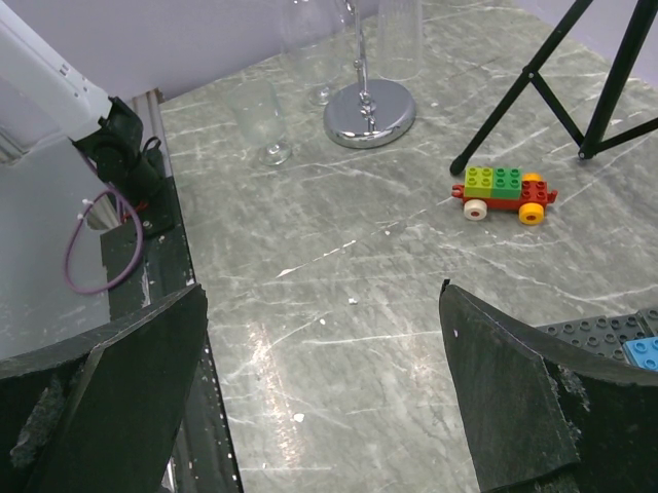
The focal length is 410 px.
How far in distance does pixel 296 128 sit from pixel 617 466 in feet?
2.180

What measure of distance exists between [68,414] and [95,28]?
2.792 ft

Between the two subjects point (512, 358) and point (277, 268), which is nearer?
point (512, 358)

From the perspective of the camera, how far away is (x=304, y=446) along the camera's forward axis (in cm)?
39.7

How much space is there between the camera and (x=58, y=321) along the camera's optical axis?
53.8 centimetres

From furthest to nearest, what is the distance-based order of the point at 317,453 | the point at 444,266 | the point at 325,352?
the point at 444,266, the point at 325,352, the point at 317,453

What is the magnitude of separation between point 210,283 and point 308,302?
14.1cm

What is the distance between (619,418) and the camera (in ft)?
0.177

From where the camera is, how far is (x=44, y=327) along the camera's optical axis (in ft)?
1.765

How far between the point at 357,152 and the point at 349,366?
0.327 meters

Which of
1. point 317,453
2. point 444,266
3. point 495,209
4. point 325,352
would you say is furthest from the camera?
point 495,209

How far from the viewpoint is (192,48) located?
0.797m

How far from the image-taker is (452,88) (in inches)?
25.89

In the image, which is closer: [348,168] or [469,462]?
[469,462]

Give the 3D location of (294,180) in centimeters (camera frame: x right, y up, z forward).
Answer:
(-6.3, 9.6, 60.8)

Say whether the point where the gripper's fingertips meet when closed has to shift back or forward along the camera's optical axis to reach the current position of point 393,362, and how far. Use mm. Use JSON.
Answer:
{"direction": "forward", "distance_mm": 279}

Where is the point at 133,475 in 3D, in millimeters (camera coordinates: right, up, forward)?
(-49, -56, 96)

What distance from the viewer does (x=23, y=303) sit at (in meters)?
0.569

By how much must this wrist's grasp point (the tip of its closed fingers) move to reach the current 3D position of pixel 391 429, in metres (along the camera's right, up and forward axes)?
(0.058, -0.162, 0.242)

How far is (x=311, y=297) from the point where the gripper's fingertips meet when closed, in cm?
34.5

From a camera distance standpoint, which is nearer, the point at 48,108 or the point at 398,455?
the point at 398,455

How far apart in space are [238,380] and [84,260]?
32.6 centimetres

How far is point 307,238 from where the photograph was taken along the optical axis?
0.541m

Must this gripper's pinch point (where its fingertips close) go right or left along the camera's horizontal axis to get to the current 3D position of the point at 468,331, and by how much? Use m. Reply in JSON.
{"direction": "right", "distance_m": 0.044}

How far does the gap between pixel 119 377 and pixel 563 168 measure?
1.874 ft

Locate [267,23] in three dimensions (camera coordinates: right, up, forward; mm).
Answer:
(-139, 448, 812)

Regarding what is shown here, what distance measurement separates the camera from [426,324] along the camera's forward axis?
444 millimetres
